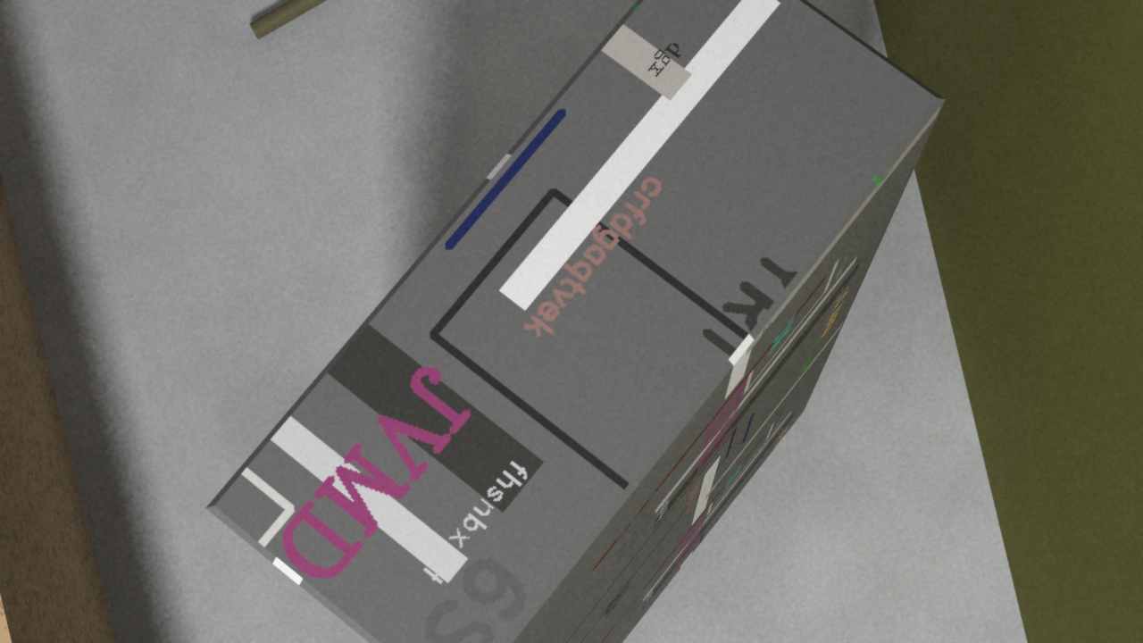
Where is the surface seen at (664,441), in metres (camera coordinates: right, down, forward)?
(0.010, 0.013, 0.214)

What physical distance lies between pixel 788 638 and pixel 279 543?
0.185 metres

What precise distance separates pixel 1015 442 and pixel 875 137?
149 millimetres

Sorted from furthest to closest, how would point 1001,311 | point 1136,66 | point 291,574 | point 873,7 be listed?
point 873,7 → point 1001,311 → point 1136,66 → point 291,574

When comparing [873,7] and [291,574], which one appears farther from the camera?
[873,7]

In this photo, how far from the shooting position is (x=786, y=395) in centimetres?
31.7

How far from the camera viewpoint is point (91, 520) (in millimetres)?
386

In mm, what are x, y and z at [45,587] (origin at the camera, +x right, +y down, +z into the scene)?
(-92, 46, 337)

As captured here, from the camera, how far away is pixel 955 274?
15.03 inches

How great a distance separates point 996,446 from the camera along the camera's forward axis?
372 millimetres

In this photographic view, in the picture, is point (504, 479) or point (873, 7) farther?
point (873, 7)

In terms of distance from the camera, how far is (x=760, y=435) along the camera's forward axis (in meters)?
0.327

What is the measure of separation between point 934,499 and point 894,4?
0.101m

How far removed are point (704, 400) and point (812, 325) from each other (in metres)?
0.059

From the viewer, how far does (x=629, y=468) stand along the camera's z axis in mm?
213

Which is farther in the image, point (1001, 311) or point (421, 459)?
point (1001, 311)

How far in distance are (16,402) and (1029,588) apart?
193mm

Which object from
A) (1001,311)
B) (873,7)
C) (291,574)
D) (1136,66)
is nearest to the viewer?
(291,574)

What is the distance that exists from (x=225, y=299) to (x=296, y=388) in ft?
0.079

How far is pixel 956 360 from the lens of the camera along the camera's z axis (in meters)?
0.391

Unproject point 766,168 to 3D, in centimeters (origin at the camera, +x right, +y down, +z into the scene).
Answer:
(2.2, -1.8, 22.2)

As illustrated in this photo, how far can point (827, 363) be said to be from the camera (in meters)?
0.391

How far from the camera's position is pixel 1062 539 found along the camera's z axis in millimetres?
337
